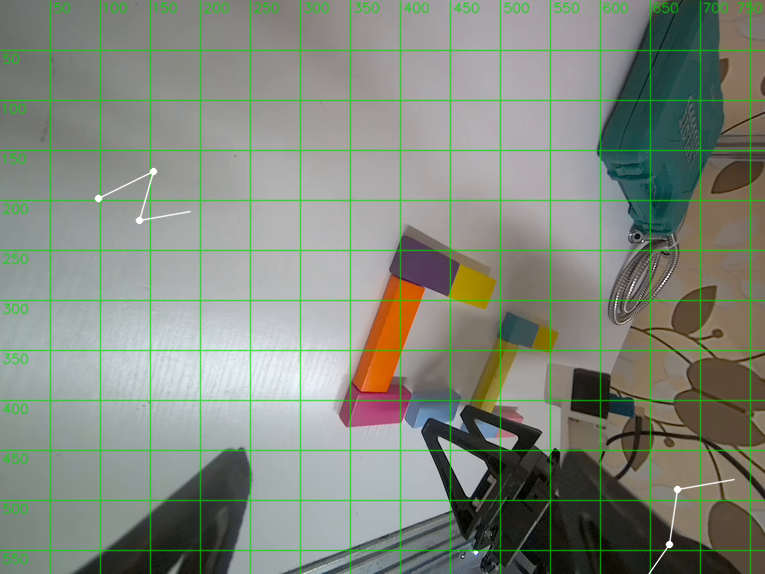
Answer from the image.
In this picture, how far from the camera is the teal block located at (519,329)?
Approx. 37.4 cm
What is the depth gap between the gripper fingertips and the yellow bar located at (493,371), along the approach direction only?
Approx. 22.8 cm
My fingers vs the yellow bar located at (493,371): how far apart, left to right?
10.2 cm to the right
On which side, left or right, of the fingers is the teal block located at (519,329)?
Right
